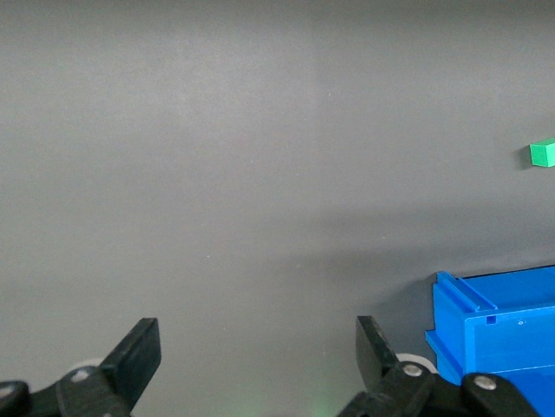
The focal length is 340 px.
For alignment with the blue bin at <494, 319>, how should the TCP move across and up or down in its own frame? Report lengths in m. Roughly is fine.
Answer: 0.30 m right; 0.11 m down
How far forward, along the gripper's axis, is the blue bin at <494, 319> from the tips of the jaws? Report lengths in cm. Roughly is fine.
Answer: 28 cm
